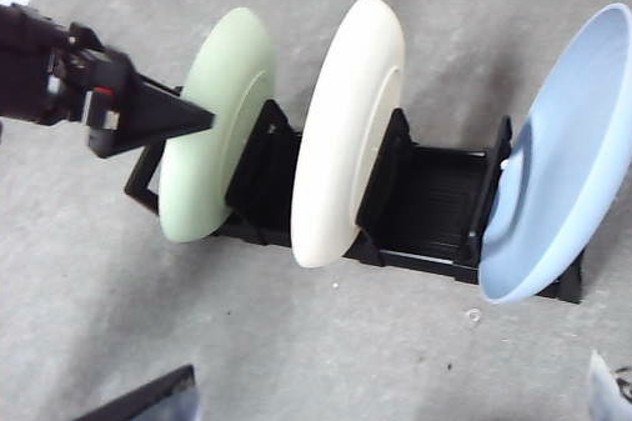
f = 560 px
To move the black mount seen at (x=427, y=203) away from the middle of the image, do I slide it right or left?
right

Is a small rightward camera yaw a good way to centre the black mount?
yes

